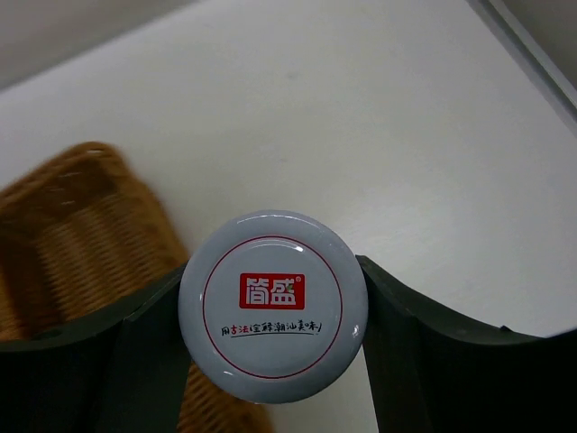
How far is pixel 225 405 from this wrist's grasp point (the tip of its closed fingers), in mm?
172

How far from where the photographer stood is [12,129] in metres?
0.387

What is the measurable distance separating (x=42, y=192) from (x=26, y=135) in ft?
0.477

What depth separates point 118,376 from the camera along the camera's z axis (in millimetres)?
74

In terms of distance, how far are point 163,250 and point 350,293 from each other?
7.31 inches

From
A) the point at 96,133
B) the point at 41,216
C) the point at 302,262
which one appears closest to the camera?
the point at 302,262

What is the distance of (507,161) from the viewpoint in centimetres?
30.2

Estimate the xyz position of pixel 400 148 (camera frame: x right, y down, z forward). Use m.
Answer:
(0.099, -0.064, 0.318)

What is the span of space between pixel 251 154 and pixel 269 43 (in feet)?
0.432

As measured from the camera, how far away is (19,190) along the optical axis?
285 mm

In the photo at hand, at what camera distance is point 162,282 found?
113 millimetres

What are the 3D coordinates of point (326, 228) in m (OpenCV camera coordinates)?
(0.012, 0.003, 0.116)

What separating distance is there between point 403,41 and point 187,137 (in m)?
0.237

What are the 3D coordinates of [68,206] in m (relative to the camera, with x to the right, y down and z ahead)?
(-0.195, -0.012, 0.309)

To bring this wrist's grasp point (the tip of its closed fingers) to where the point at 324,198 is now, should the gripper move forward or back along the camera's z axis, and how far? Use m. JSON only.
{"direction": "forward", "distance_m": 0.164}

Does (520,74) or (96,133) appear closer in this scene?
(520,74)

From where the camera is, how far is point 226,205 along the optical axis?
0.324m

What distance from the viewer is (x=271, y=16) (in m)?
0.386

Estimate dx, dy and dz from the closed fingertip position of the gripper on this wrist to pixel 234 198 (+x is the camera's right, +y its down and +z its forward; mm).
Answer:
(-45, -39, 176)

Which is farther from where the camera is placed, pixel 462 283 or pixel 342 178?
pixel 342 178

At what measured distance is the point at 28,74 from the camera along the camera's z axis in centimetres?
41.2

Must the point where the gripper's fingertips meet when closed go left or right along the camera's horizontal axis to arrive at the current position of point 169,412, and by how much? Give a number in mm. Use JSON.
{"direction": "left", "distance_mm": 31}

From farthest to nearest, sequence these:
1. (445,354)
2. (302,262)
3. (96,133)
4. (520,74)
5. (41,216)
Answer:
1. (96,133)
2. (520,74)
3. (41,216)
4. (302,262)
5. (445,354)

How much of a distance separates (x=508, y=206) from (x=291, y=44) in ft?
0.855

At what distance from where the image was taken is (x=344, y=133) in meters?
0.330

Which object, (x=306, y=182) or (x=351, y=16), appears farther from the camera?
(x=351, y=16)

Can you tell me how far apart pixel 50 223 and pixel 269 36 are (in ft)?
0.931
